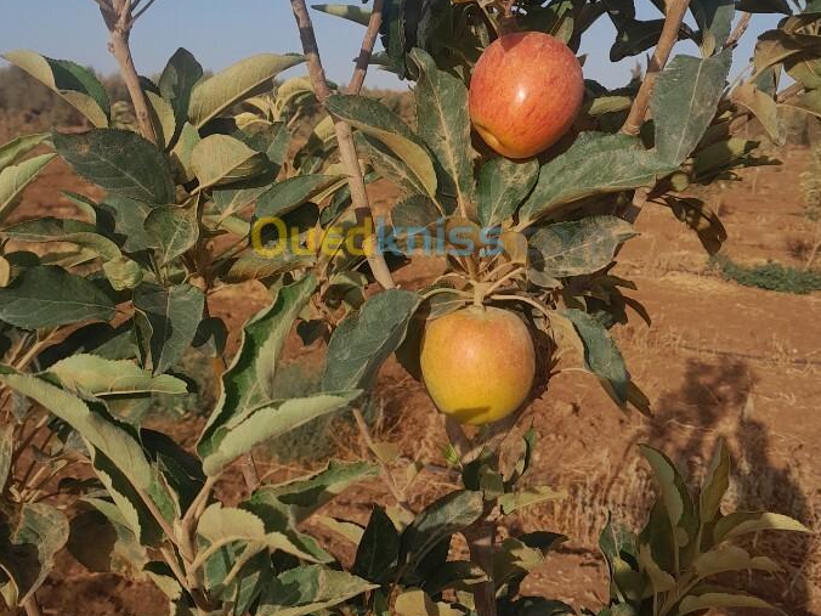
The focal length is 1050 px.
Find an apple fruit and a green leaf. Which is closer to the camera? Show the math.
Apple fruit: pixel (525, 92), depth ≈ 60.5 cm
Green leaf: pixel (98, 436), depth ≈ 49.6 cm
Compare the depths: 49.6 < 60.5
Answer: green leaf
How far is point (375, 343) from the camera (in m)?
0.570
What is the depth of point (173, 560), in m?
0.545
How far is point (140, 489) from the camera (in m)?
0.518
